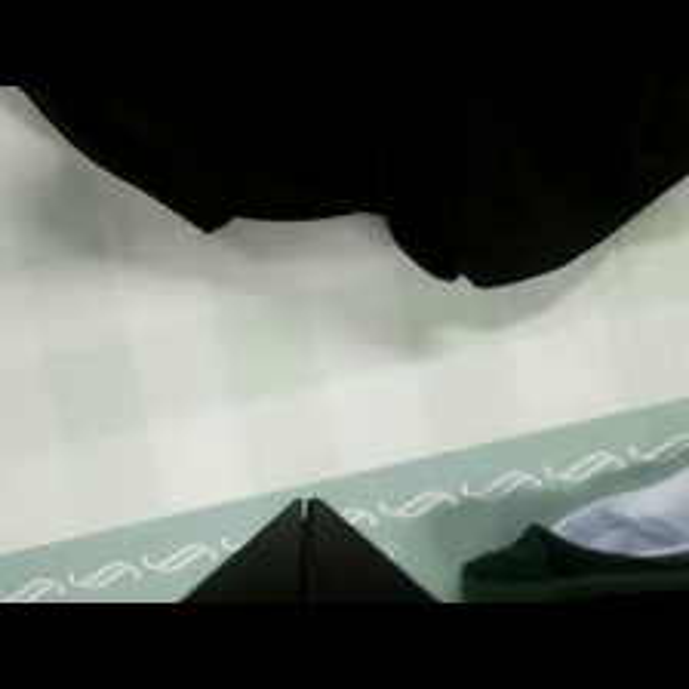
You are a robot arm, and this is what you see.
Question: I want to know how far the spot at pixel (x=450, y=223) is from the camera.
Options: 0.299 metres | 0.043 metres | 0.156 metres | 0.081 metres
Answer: 0.299 metres

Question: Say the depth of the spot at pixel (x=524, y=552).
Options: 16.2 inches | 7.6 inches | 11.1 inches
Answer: 11.1 inches

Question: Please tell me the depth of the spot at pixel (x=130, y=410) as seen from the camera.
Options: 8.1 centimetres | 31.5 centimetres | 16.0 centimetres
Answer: 31.5 centimetres

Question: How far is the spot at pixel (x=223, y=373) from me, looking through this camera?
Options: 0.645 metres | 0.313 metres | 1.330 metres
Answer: 0.313 metres

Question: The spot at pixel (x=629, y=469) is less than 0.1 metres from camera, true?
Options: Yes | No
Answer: No

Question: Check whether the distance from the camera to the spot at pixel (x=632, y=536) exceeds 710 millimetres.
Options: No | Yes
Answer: No

